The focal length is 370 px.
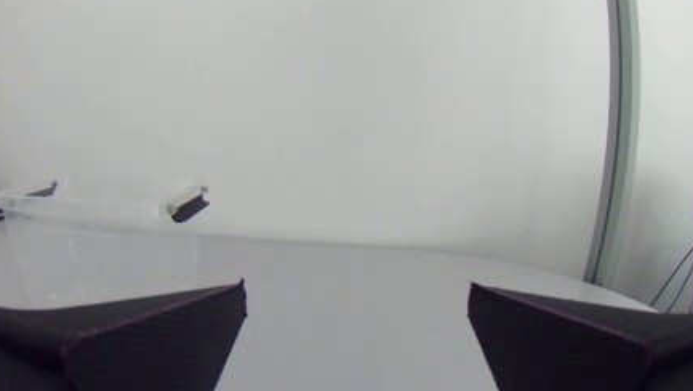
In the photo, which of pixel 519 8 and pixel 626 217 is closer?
pixel 626 217

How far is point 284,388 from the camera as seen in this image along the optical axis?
329 millimetres

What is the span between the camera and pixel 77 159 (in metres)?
0.761

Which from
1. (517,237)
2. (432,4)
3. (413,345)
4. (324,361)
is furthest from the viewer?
(517,237)

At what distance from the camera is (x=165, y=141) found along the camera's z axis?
763 millimetres

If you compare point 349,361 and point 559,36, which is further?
point 559,36

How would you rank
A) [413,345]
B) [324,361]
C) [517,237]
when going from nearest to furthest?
[324,361] < [413,345] < [517,237]

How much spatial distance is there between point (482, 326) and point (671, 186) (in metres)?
1.224

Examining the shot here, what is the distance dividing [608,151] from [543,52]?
0.310 metres

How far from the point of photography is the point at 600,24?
72.4cm

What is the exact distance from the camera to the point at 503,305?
0.263 ft

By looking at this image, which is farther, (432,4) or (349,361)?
(432,4)

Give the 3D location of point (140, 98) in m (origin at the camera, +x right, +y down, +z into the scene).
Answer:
(-0.489, -0.228, 0.741)

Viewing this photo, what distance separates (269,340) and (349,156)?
1.511ft

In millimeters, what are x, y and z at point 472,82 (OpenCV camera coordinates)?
(281, -254, 755)

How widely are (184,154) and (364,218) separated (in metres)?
0.434

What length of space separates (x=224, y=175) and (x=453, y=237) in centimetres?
54.2

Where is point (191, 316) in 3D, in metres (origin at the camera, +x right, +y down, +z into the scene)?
(-0.034, 0.026, 0.071)

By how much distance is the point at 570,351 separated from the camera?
2.09 inches

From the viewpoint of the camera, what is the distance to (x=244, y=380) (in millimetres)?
333

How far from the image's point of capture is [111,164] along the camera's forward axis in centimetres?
76.7

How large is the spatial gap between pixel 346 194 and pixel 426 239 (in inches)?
8.35

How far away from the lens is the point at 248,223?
80.2 centimetres
